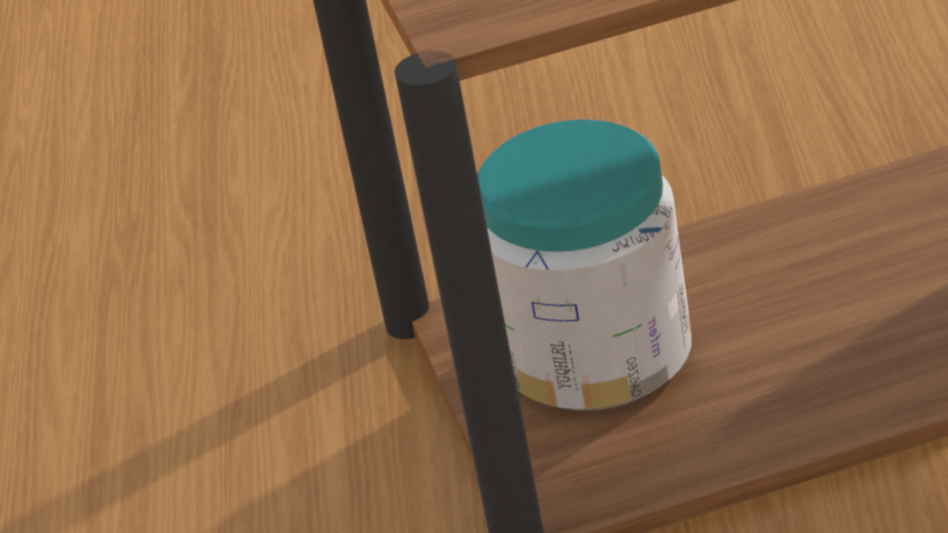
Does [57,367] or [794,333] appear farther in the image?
[57,367]

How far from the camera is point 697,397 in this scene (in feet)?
3.442

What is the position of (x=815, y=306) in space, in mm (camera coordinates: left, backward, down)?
(-143, -1085, 17)

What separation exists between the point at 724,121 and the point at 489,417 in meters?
0.332

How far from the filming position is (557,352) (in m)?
1.030

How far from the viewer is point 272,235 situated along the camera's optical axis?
1.206 meters

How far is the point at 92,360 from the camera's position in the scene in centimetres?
114.8

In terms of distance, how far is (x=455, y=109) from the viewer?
86.2 cm

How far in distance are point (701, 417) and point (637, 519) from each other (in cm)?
6.2

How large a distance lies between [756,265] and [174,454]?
262 mm

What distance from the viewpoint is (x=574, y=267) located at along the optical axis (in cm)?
100.3

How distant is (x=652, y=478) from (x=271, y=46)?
42.4cm

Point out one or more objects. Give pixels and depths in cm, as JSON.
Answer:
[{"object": "jar", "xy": [586, 263], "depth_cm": 100.3}]

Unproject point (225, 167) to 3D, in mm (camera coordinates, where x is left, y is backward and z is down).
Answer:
(121, -1258, -48)

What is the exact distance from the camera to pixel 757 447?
101.9 centimetres

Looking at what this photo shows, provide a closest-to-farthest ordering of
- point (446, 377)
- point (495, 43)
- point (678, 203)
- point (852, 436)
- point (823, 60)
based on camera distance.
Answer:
point (495, 43) → point (852, 436) → point (446, 377) → point (678, 203) → point (823, 60)

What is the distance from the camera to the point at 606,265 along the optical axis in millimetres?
1004

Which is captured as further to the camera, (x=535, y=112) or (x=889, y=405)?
(x=535, y=112)
